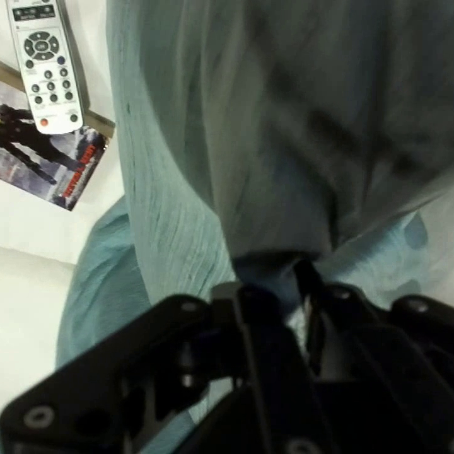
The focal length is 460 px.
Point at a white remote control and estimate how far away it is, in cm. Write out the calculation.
Pixel: (38, 27)
Endpoints: (20, 69), (72, 60)
Span in pixels = √((72 − 20)² + (69 − 60)²) = 53 px
True span ≈ 4.6 cm
Depth = focal length × true span / span in pixels = 460 × 4.6 / 53 = 39.9 cm
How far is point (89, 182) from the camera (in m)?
0.49
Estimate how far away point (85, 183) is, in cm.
49.6
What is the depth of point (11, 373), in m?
0.75
